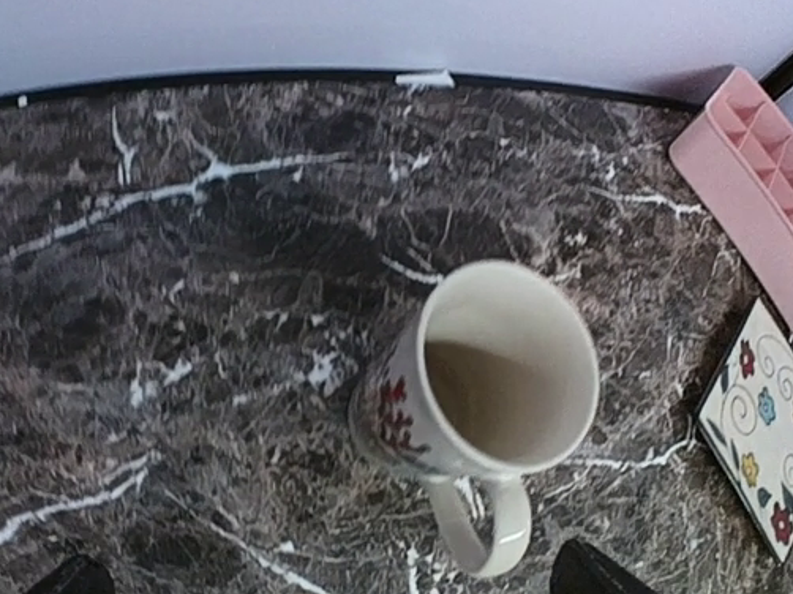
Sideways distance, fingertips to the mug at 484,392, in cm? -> 8.8 to the right
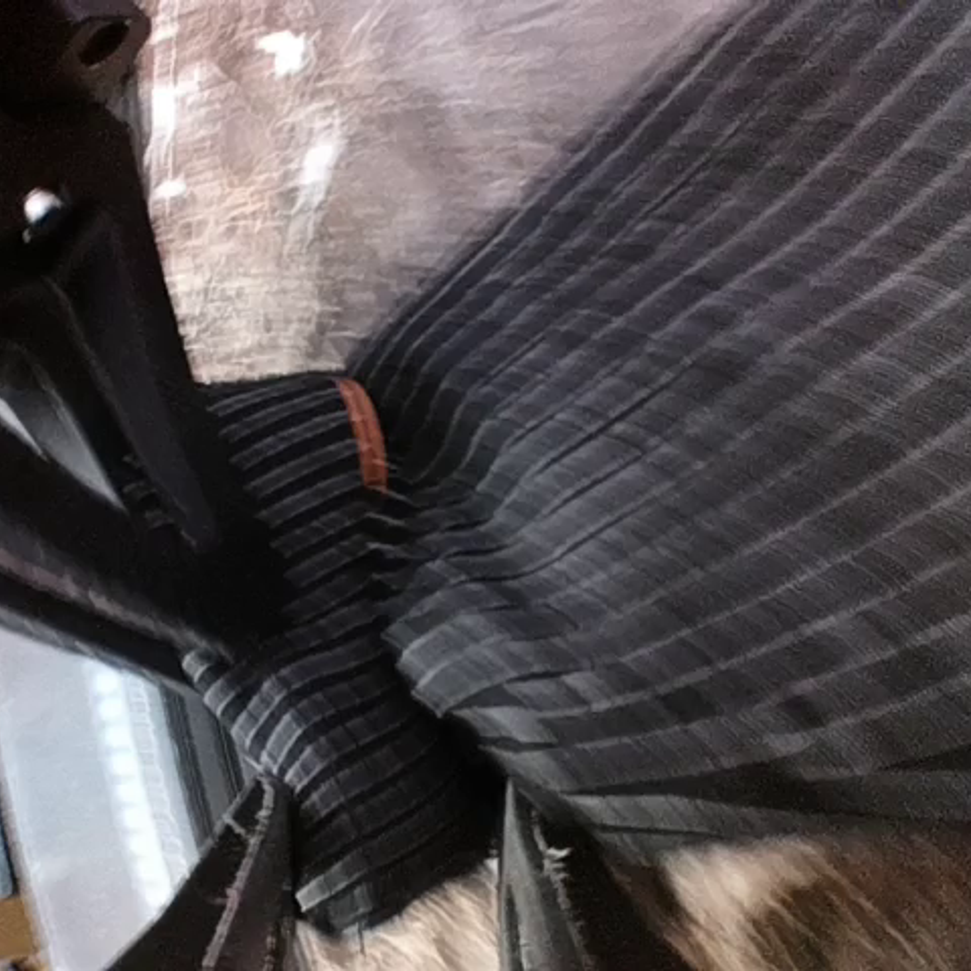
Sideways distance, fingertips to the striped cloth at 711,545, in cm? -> 3.9 to the right
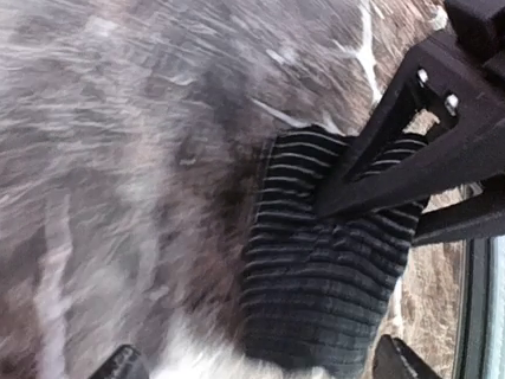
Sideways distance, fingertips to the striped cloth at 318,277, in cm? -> 2.0 to the right
